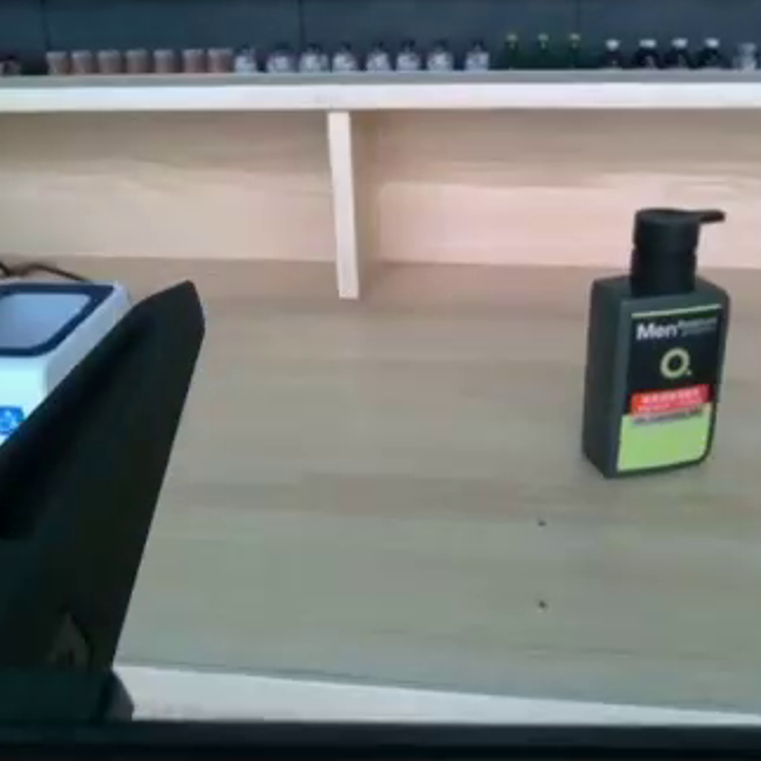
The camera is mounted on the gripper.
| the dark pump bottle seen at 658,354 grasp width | 6.5 centimetres |
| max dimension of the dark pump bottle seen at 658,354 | 12.7 centimetres |
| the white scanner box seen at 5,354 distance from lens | 39.4 centimetres |
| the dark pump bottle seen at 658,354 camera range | 35.7 centimetres |
